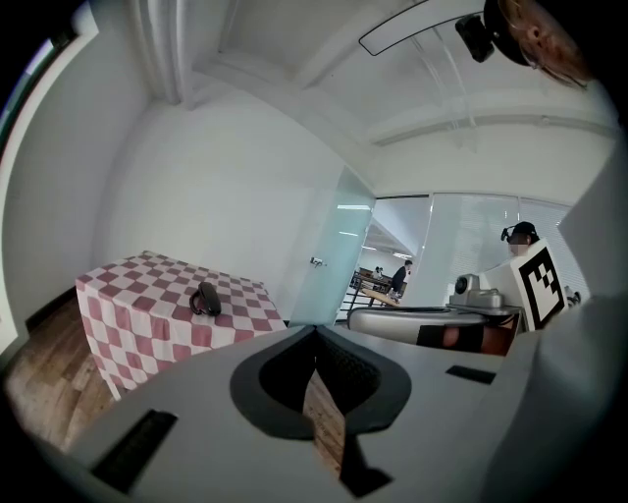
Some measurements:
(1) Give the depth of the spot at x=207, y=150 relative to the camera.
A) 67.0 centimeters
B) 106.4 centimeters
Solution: B)
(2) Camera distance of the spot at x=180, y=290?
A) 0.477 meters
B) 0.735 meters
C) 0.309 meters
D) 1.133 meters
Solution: A)
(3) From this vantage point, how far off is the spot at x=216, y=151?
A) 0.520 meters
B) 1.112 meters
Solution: B)
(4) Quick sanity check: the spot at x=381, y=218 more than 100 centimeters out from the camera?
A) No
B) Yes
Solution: B)
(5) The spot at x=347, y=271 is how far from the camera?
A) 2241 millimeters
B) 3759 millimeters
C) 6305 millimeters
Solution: A)
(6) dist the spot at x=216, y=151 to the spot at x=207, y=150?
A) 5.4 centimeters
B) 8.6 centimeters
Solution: B)
